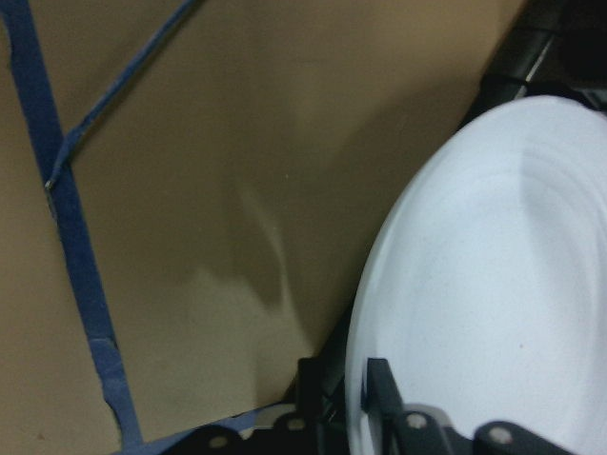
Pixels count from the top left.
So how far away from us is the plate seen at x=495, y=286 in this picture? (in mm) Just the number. 195
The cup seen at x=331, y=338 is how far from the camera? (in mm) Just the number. not in view
